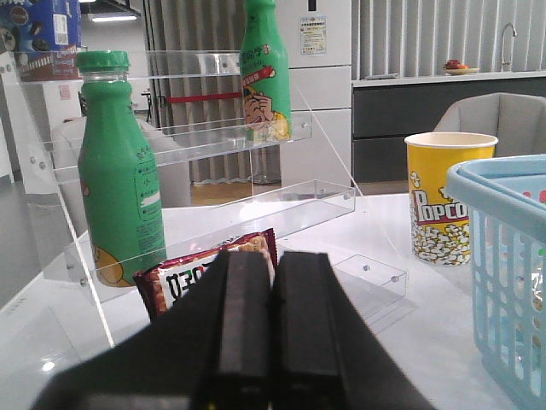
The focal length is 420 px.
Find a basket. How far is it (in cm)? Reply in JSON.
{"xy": [503, 257], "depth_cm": 33.9}
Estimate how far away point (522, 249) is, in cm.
31.6
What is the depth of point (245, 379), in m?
0.069
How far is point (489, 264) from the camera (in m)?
0.361
